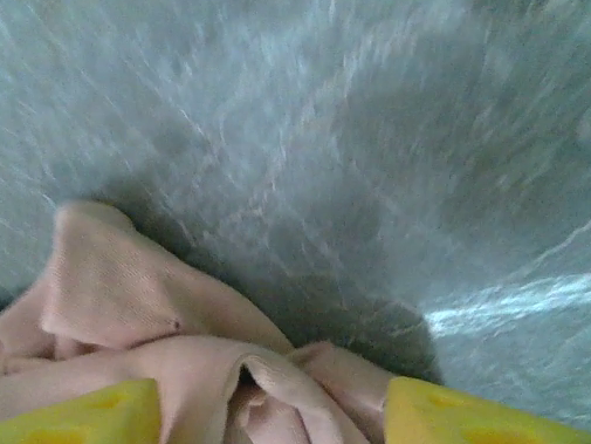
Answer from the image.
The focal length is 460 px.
greater camera distance (the point at (34,207), the point at (357,19))	The point at (34,207)
greater camera distance (the point at (457,163), the point at (389,360))	The point at (389,360)
range to the point at (46,1)	12.6 centimeters
distance camera to the point at (351,132)	11.1 centimeters
range to the point at (521,284)	11.3 centimeters
distance from the point at (389,360) to the point at (521,284)	4.7 centimeters
